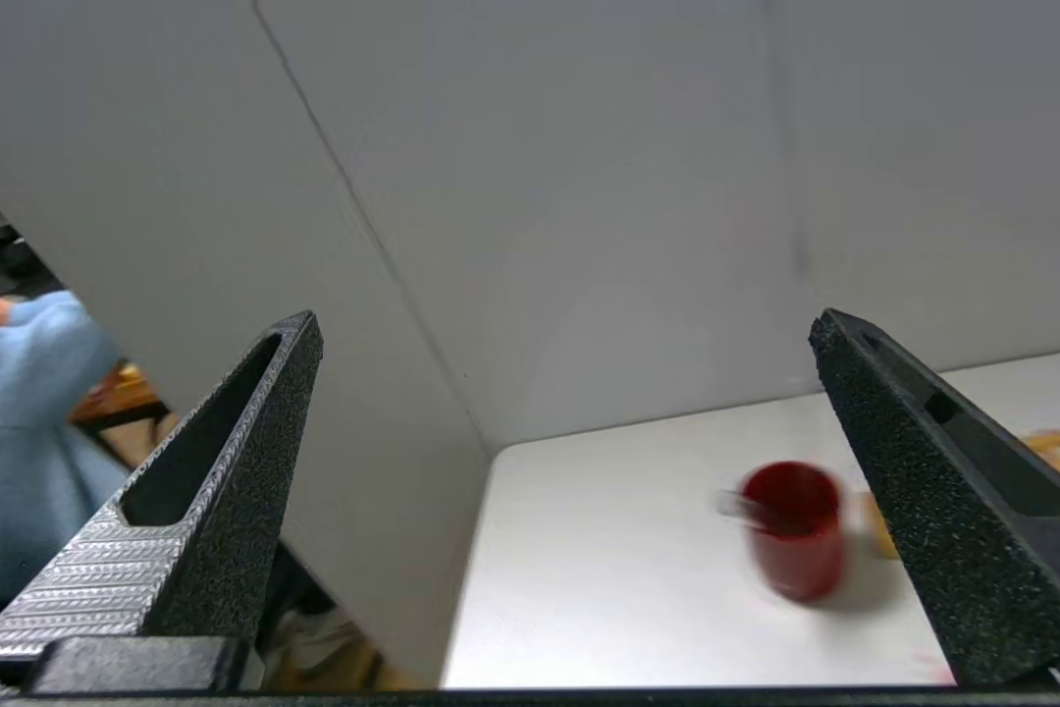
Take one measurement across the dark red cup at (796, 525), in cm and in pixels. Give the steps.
Physical size ≈ 11.1 cm
Endpoints: (783, 461), (812, 599)
Apparent size = √((812 - 783)² + (599 - 461)²) = 141 px
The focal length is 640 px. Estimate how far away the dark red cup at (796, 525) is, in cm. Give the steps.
Distance = focal length · physical size / apparent size = 640 · 11.1 / 141 = 50.4 cm
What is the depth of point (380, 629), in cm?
119.4
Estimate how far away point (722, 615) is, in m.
0.536
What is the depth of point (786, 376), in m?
0.691
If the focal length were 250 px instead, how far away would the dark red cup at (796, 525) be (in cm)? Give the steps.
Distance = focal length · physical size / apparent size = 250 · 11.1 / 141 = 19.7 cm
